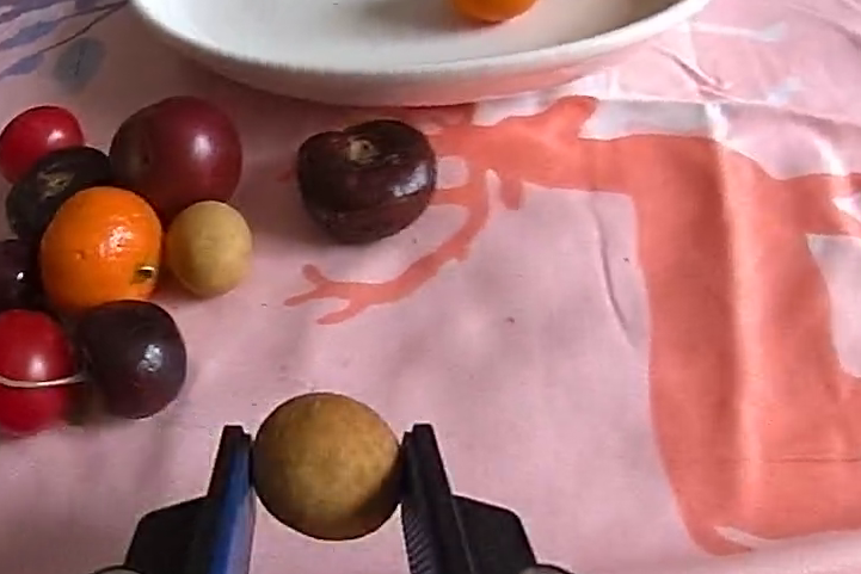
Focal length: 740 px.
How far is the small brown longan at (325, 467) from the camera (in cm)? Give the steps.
Actual size ≈ 2.3 cm
Edges: (323, 540), (328, 392)
Apparent size = √((328 - 323)² + (540 - 392)²) = 148 px
Depth = focal length · actual size / apparent size = 740 · 2.3 / 148 = 11.5 cm
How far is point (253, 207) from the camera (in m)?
0.231
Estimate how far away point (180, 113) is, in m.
0.211
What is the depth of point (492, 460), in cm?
16.2
